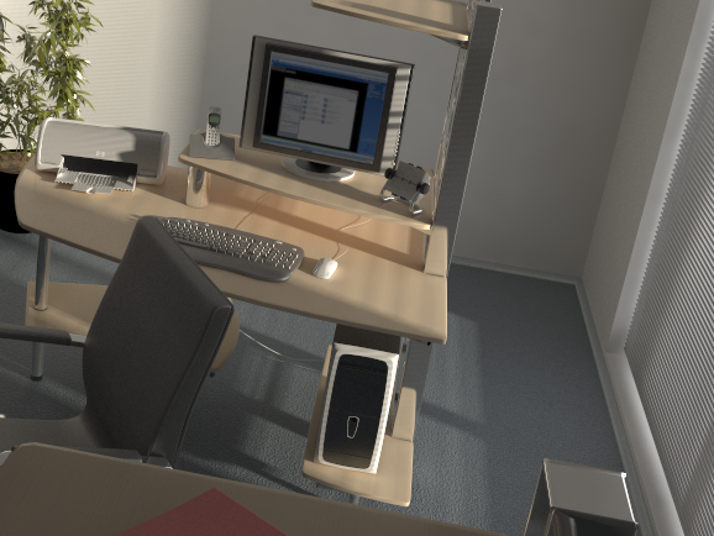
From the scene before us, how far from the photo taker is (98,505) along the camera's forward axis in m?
0.96

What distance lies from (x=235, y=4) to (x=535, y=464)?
2473 mm

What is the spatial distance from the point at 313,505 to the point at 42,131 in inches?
113

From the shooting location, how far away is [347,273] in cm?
329

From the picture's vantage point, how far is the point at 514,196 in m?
5.24

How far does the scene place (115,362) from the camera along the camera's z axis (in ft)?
8.36

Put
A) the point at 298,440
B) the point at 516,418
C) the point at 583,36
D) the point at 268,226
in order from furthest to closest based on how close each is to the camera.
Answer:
the point at 583,36
the point at 516,418
the point at 298,440
the point at 268,226

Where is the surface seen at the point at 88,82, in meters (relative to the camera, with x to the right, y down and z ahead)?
(-1.19, -0.83, 4.77)

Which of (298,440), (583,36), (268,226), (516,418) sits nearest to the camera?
(268,226)

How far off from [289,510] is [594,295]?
4.17m

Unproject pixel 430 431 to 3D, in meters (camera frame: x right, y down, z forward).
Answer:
(0.26, 0.58, 3.95)

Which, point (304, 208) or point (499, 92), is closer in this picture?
point (304, 208)

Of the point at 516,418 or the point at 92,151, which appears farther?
the point at 516,418

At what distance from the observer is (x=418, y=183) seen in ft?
11.0

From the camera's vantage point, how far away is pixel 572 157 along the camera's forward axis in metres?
5.14

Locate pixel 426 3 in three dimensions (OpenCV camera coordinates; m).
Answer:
(0.22, -0.84, 3.46)

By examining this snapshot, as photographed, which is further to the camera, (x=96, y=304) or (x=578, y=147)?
(x=578, y=147)

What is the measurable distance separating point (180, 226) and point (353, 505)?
2400 mm

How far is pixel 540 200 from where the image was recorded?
17.2 ft

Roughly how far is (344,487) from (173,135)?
2.45m

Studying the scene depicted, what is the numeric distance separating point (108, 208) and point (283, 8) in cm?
186

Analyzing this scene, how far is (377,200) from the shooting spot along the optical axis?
11.3ft

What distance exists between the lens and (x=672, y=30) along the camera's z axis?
4.37 meters
